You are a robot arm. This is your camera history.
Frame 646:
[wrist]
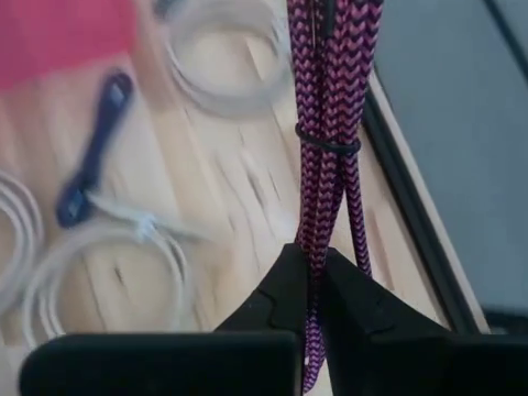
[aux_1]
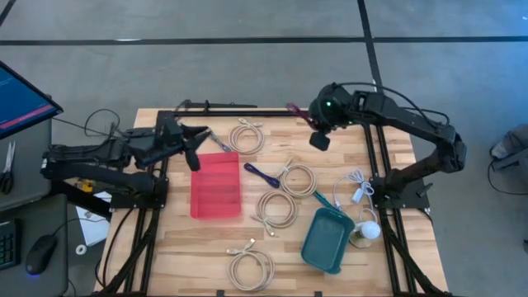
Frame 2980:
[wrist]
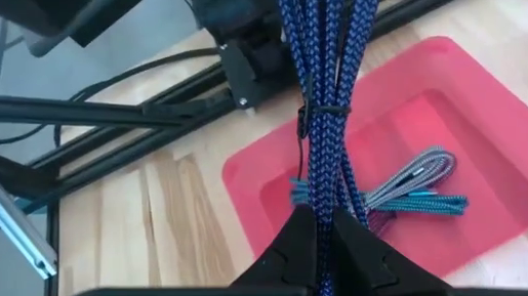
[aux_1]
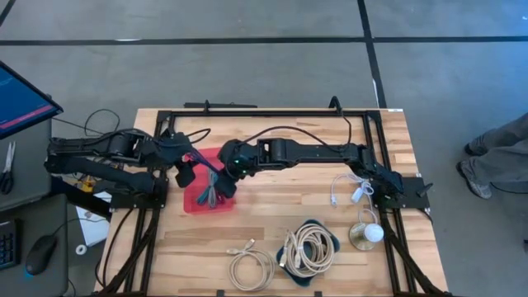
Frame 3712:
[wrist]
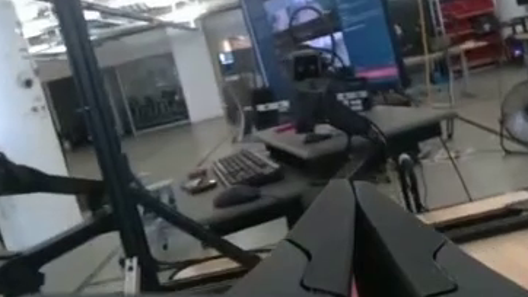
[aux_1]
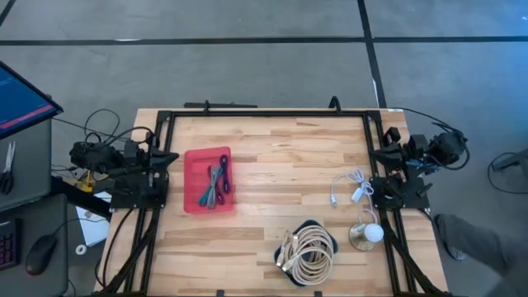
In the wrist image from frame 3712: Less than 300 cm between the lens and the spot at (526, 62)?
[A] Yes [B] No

B

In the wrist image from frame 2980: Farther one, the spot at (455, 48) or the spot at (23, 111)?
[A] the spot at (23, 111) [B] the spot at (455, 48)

A

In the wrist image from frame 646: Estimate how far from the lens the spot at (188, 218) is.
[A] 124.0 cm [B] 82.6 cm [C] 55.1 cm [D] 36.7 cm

D

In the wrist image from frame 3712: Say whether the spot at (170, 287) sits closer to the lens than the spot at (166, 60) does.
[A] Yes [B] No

A

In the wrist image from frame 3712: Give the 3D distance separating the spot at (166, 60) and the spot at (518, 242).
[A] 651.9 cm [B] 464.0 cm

B

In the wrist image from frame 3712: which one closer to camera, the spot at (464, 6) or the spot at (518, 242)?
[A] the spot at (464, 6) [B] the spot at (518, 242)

B

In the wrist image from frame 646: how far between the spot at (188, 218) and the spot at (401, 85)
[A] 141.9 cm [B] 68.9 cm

A

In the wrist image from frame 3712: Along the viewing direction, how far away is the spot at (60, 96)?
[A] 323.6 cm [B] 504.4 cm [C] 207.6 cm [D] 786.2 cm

B

